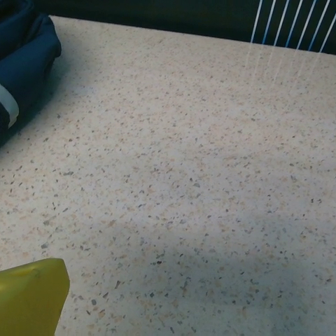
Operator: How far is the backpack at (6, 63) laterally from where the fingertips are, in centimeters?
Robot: About 15.0 centimeters left.
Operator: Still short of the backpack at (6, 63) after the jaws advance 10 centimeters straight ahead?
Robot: Yes
